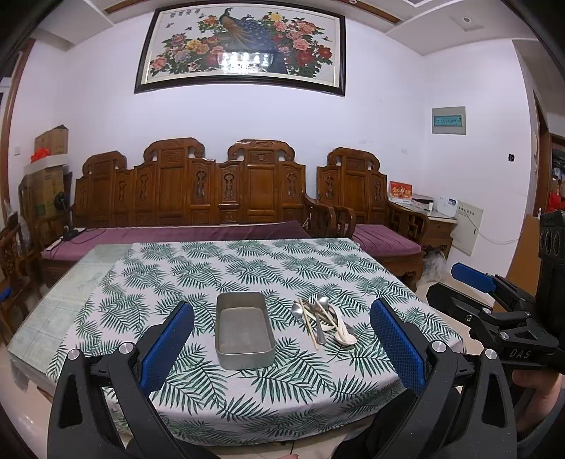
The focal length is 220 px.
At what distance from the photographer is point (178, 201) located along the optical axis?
1511mm

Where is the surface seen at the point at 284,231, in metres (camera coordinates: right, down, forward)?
(0.013, -0.061, 1.514)

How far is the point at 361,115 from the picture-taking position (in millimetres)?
1637

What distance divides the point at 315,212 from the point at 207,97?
1.245 m

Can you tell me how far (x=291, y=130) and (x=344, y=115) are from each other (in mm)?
503

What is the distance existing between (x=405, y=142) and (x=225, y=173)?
176.6 centimetres

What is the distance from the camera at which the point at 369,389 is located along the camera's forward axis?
1.120 feet

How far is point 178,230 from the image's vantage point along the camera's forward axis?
55.70 inches

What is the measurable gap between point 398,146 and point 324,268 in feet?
5.714

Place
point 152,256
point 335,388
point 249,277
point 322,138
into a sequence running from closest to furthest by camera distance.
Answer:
1. point 335,388
2. point 249,277
3. point 152,256
4. point 322,138

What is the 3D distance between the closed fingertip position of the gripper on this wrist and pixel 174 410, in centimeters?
35.6

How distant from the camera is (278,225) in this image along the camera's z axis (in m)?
1.629

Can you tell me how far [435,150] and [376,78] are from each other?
95.0cm

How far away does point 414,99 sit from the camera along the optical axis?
64.07 inches

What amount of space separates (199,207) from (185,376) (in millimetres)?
1385

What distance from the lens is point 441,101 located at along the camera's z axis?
1453 millimetres

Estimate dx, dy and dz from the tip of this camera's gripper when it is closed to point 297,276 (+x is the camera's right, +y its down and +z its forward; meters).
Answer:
(0.054, 0.091, 0.621)

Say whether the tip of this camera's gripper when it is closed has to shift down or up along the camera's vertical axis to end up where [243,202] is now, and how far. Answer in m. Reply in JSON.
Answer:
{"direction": "up", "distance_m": 0.324}

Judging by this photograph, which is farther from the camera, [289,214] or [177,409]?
[289,214]

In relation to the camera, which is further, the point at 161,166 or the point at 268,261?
the point at 161,166

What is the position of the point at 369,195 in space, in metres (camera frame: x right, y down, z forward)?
(0.776, -0.396, 1.804)

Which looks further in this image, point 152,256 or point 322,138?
point 322,138

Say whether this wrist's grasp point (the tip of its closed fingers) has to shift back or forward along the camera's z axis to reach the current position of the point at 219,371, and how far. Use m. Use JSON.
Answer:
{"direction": "forward", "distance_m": 0.238}

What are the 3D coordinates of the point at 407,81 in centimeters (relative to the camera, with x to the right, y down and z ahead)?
(132.1, -167.7, 154.3)

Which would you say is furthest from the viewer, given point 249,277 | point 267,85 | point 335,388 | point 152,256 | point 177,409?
point 267,85

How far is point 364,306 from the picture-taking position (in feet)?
1.961

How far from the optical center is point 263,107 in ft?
4.884
